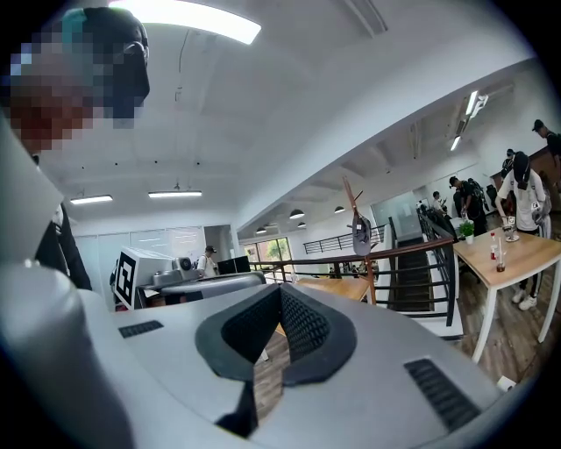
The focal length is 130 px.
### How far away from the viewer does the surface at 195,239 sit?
3537 millimeters.

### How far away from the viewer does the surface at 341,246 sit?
6493 millimeters.

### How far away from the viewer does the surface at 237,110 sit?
2026 millimeters.

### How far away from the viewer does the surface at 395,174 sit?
4419 millimeters.

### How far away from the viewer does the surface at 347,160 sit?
1473 millimeters.

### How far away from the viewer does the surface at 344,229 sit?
6276 millimeters.

